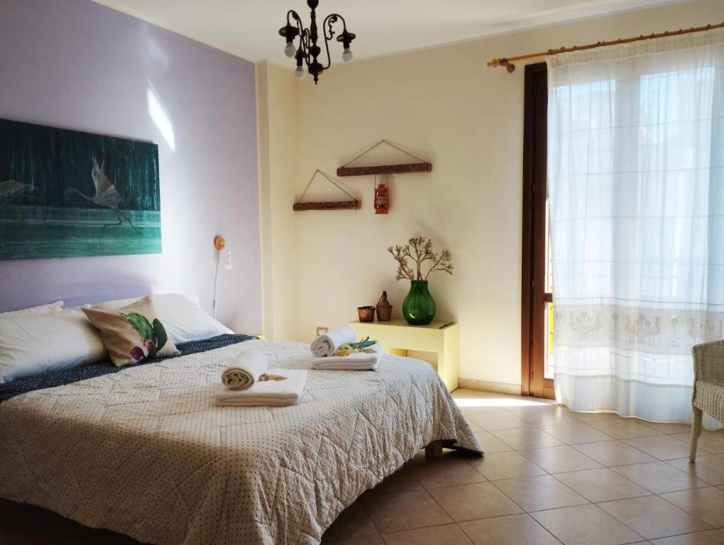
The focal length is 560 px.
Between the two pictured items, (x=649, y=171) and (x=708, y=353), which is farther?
(x=649, y=171)

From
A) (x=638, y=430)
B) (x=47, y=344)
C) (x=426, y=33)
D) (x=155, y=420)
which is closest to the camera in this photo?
(x=155, y=420)

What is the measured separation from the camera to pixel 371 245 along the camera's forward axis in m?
4.63

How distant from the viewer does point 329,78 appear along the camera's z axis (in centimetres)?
474

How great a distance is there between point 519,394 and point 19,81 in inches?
146

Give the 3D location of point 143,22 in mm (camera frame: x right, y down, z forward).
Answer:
(-1409, -1610, 3607)

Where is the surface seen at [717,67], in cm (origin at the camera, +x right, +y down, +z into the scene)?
(206, -119, 324)

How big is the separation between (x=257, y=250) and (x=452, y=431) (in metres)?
2.37

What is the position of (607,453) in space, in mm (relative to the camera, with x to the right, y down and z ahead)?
(1339, 987, 3053)

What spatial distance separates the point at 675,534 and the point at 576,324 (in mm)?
1640

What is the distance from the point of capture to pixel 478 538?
7.33 feet

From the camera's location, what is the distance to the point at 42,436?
214 cm

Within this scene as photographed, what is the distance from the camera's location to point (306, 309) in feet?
16.4

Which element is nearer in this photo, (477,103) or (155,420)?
(155,420)

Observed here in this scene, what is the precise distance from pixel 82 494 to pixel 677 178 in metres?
3.49

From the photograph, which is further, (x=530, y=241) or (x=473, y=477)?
(x=530, y=241)

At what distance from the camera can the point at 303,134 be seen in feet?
16.1

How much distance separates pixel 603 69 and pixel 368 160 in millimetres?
1849

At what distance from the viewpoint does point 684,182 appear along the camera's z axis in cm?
336

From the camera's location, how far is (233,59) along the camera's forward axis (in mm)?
4324

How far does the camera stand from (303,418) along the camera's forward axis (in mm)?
2066

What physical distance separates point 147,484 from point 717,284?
10.5 feet

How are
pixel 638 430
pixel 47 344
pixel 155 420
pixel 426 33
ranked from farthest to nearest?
pixel 426 33 > pixel 638 430 > pixel 47 344 > pixel 155 420
